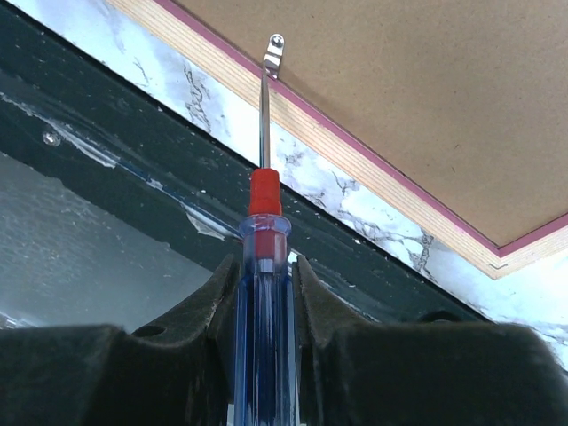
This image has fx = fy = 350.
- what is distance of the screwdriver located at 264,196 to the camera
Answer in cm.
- 13.6 cm.
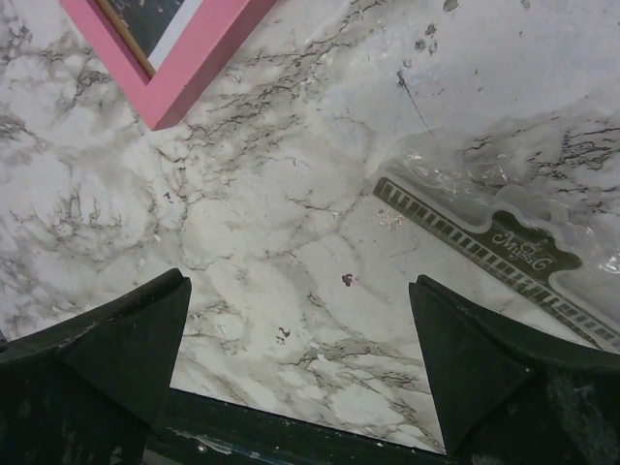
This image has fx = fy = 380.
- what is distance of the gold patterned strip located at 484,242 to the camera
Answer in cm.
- 18.1 cm.
